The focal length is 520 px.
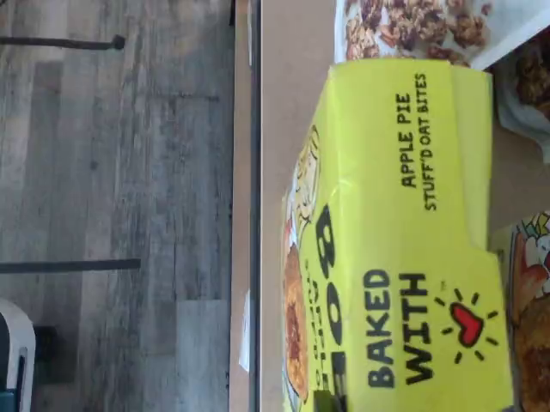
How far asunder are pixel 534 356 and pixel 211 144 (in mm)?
898

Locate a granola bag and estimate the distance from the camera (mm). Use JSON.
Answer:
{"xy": [413, 26], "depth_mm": 238}

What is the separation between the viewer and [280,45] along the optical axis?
322mm

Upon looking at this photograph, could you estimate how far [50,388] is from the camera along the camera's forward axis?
921 mm

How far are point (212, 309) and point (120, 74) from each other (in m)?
0.52

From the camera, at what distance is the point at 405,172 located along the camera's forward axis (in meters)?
0.14

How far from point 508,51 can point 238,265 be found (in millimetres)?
776

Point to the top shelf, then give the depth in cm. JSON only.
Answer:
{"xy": [288, 112], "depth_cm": 31.2}

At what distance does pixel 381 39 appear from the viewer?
260 mm

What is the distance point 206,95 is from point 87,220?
353mm

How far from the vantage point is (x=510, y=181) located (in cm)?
31.8

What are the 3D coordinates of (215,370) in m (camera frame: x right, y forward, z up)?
(-0.125, 0.967, -0.288)

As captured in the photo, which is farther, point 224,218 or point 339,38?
point 224,218

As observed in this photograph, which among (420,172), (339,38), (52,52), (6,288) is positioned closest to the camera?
(420,172)

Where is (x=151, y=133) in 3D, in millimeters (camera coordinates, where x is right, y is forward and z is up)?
(-267, 1062, 168)

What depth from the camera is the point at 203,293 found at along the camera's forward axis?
1.00 m

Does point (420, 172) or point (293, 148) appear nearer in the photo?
point (420, 172)

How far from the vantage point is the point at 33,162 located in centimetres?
101.7

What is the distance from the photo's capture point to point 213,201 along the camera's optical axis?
1.05m

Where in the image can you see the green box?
(404, 257)
